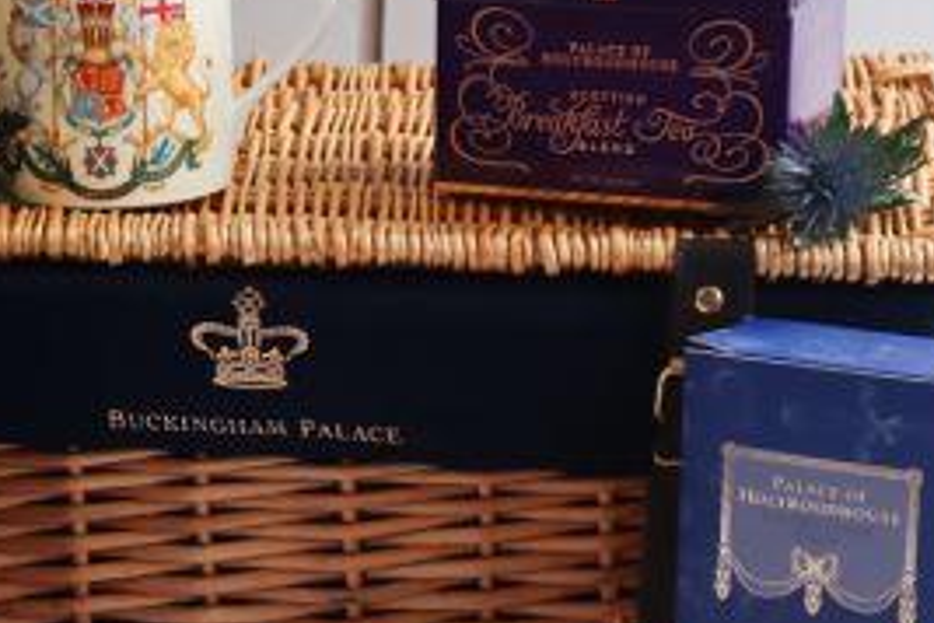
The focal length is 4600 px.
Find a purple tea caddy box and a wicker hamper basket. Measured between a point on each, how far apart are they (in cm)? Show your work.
Purple tea caddy box: at (634, 43), depth ~ 141.5 cm
Wicker hamper basket: at (285, 530), depth ~ 142.8 cm
Offset in the image plane ~ 18.5 cm
Depth offset = 142.8 - 141.5 = 1.3 cm
Straight-line distance = sqrt(offset in the image plane**2 + depth offset**2) = sqrt(18.5**2 + 1.3**2) = 18.5 cm
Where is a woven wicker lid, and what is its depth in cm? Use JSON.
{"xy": [330, 190], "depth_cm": 146.2}
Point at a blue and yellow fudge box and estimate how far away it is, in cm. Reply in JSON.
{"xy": [851, 558], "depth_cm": 133.4}
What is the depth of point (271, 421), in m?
1.414
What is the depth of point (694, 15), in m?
1.407
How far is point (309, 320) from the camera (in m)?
1.405
